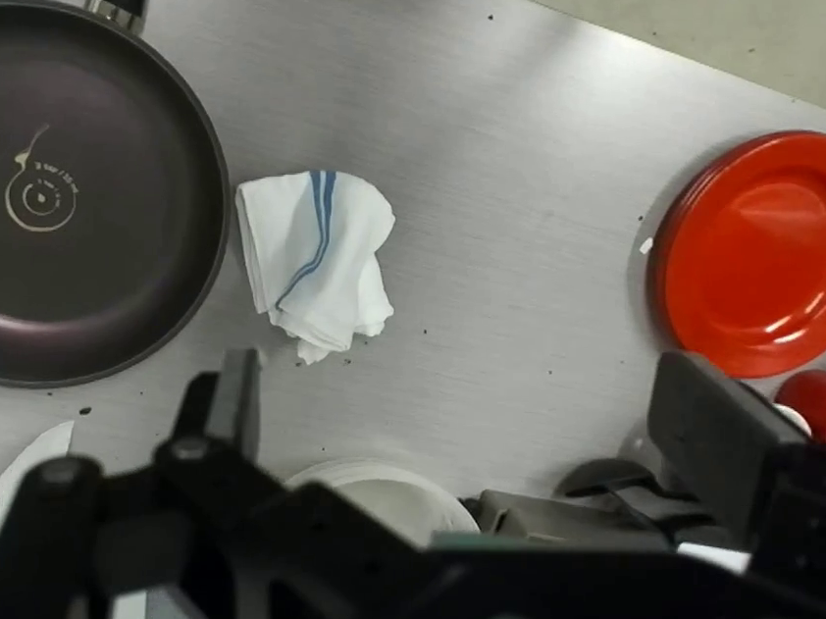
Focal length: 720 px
Q1. What is the maximum extent of the towel near (314, 214)? Roughly is fine.
A1. It's 6 inches long.

Q2. Do you know how wide the towel near (314, 214) is? Roughly is fine.
A2. 5 inches, roughly.

Q3. How far does the camera sit from the pan near (23, 182)? Roughly is fine.
A3. I'd estimate 24 inches.

Q4. Which is closer to the camera if you compare the towel near (314, 214) and the plate near (772, 266)?
A4. Closer: the towel

Q5. How far would I have to move to get from the plate near (772, 266) to the towel near (314, 214) in a straight line? Roughly is fine.
A5. It's about 19 inches.

